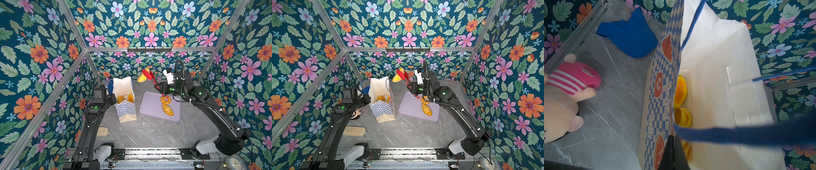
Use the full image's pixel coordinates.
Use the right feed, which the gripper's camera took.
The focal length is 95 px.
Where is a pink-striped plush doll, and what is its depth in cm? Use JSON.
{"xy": [572, 76], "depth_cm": 22.3}
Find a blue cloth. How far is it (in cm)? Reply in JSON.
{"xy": [632, 38], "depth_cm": 35.5}
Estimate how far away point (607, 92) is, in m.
0.302
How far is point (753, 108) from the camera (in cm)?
15.7
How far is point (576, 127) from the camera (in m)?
0.217
